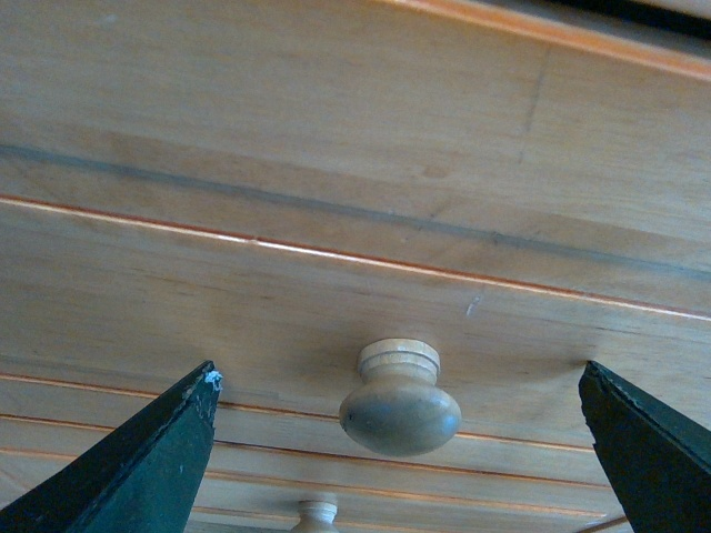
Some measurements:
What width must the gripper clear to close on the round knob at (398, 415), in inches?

0.8 in

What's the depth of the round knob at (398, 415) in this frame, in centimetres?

8.6 cm

